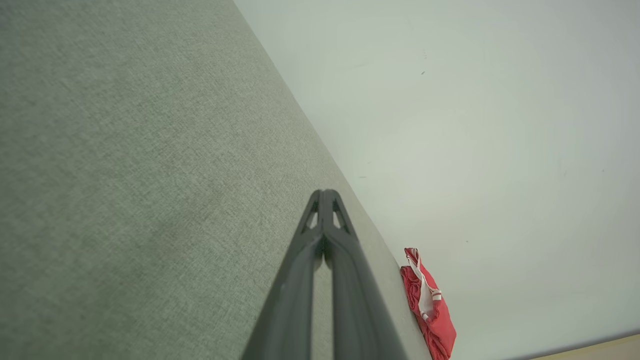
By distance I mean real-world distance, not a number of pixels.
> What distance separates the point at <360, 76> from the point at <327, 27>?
4.1 inches
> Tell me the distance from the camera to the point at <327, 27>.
16.8 inches
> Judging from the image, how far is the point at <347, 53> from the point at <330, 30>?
2.0 inches
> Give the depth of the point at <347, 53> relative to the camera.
17.0 inches
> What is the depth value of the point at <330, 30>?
16.8 inches
